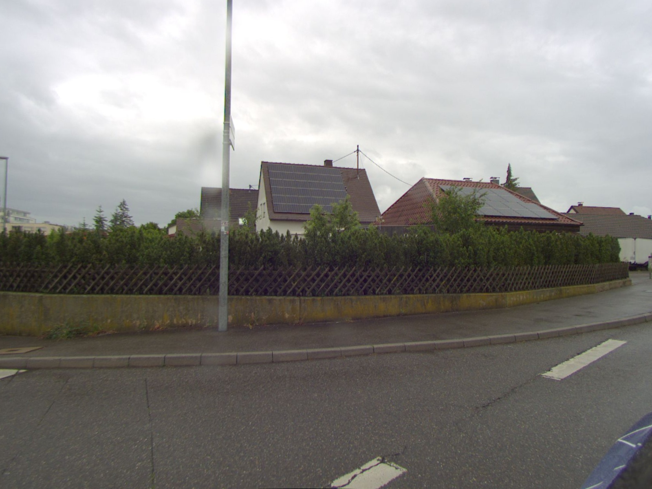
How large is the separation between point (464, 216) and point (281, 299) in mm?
8774

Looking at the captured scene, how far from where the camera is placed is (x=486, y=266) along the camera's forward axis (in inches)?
370

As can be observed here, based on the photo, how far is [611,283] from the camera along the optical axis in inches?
530

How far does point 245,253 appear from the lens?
8065 mm

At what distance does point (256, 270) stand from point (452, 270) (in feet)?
14.2

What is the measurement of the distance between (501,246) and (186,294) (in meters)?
7.39

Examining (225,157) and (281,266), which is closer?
(225,157)

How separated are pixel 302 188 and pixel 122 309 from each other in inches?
1006

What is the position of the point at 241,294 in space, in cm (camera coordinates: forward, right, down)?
(828, -175, 99)

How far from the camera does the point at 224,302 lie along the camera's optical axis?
23.7 ft

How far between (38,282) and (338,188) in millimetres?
27207

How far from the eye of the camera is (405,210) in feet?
73.5

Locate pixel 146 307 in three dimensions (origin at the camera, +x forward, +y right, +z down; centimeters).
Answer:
(759, -343, 115)

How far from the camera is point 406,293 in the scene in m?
8.65

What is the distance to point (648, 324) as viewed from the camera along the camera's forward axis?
26.8ft

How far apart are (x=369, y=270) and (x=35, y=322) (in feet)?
21.6

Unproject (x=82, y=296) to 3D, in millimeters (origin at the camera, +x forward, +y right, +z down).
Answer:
(7578, -4686, 972)

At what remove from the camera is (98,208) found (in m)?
38.1

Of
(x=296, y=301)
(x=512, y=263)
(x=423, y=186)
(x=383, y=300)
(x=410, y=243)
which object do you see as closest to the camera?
(x=296, y=301)

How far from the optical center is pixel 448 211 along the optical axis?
14.4 metres

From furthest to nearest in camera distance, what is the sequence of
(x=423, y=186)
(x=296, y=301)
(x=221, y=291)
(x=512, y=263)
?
(x=423, y=186), (x=512, y=263), (x=296, y=301), (x=221, y=291)

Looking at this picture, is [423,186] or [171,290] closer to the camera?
[171,290]

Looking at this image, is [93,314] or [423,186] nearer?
[93,314]
